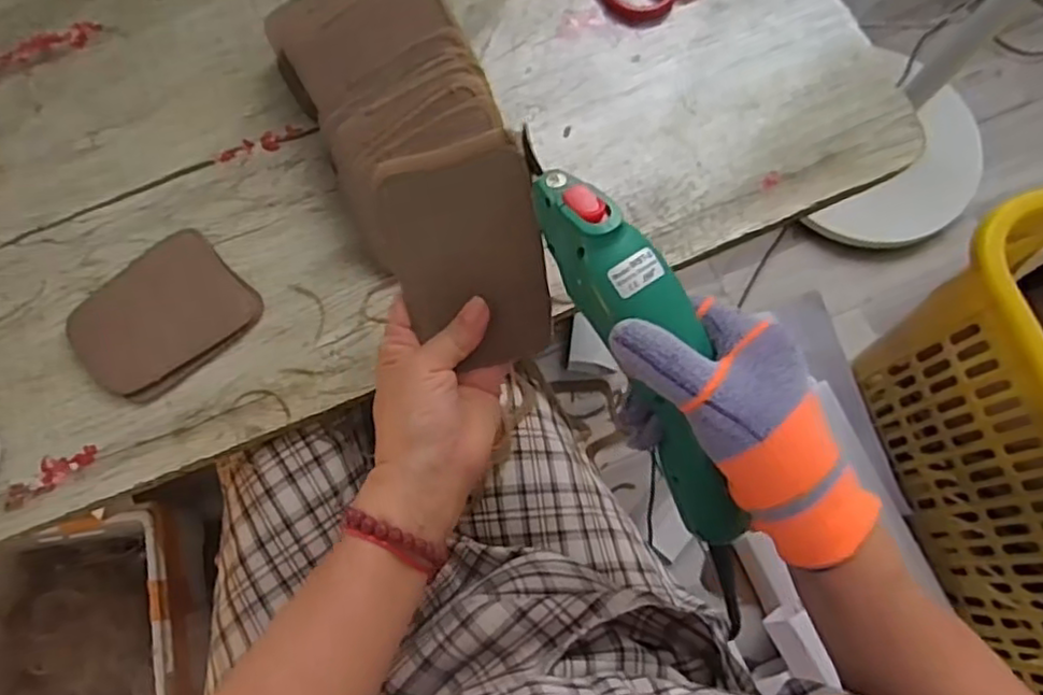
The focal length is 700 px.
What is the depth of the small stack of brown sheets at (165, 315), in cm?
49.2
